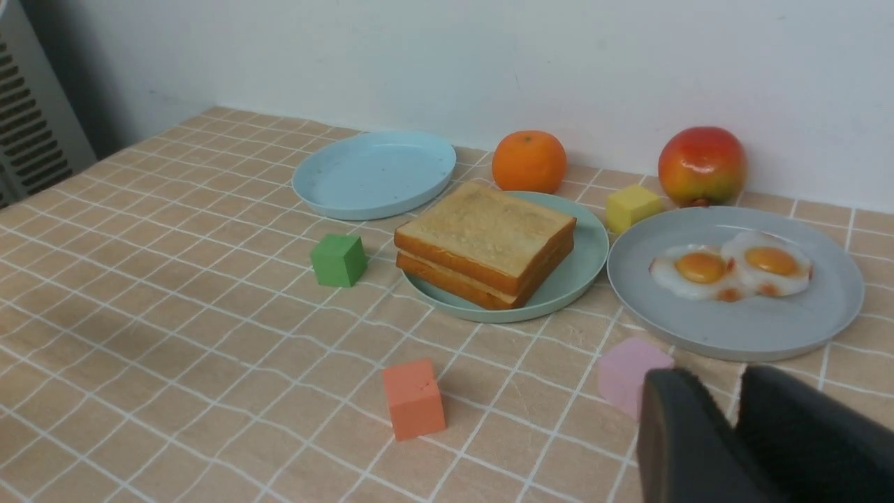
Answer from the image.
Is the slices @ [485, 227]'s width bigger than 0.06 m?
Yes.
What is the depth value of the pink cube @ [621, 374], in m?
Roughly 0.41 m.
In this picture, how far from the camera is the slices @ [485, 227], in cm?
Roughly 53 cm.
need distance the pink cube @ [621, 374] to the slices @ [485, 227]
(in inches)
Roughly 7 in.
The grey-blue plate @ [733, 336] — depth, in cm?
Roughly 47 cm.
